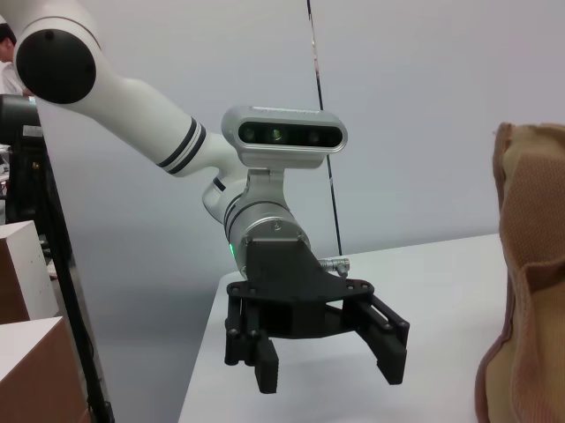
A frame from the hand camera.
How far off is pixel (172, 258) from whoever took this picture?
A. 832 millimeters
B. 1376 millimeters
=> A
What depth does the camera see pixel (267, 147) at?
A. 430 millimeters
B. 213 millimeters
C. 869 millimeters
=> A
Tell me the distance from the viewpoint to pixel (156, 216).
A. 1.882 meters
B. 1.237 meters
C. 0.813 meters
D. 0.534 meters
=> C
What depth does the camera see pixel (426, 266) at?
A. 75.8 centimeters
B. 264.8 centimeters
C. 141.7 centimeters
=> A
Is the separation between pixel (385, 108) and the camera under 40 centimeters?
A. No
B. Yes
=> A
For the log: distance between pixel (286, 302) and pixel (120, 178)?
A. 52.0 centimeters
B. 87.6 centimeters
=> A
